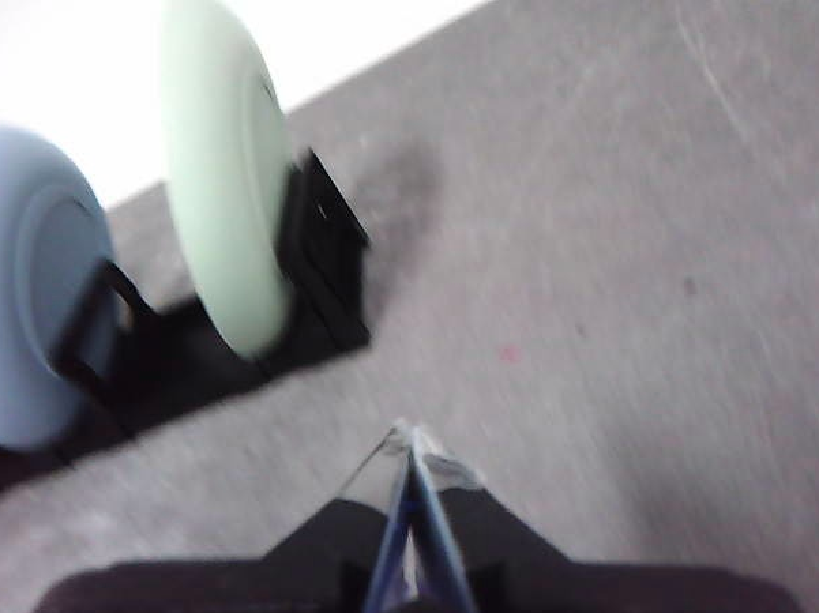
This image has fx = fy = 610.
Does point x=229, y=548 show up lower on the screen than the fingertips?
Yes.

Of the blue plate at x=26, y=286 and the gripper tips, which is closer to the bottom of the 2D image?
The gripper tips are nearer the bottom of the 2D image than the blue plate at x=26, y=286.

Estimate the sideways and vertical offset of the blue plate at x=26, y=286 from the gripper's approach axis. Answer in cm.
Move 21.8 cm to the left and 3.4 cm down.

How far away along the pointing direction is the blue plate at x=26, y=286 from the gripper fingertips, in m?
Close to 0.220 m.

